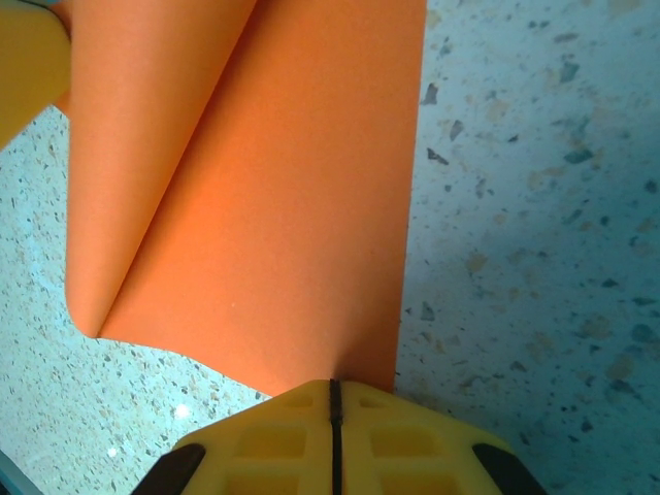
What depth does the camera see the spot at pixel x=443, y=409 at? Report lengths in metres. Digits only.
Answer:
0.080
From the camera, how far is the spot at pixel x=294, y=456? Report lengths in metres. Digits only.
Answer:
0.071
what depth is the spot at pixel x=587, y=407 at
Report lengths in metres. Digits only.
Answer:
0.065
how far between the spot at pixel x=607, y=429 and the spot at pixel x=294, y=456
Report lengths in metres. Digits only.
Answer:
0.052
